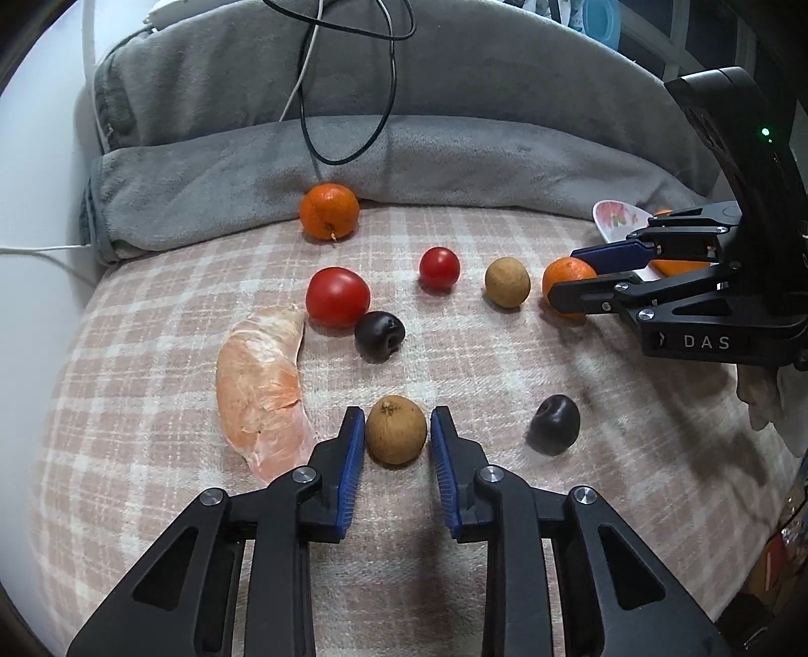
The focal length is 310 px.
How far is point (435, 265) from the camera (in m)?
0.170
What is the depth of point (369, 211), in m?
0.233
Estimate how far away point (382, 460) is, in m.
0.122
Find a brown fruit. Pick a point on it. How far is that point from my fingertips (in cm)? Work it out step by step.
Where the fingertips would meet: pixel (397, 416), depth ≈ 13.1 cm
Brown fruit: pixel (395, 430), depth ≈ 11.2 cm
Ahead = object depth − fingertip depth = 11.2 − 13.1 = -1.9 cm
Right of the fingertips ≈ -0.1 cm
Down from the fingertips ≈ 0.0 cm
Straight-line distance = √(ahead² + right² + down²) = √((-1.9)² + (-0.1)² + 0.0²) = 1.9 cm
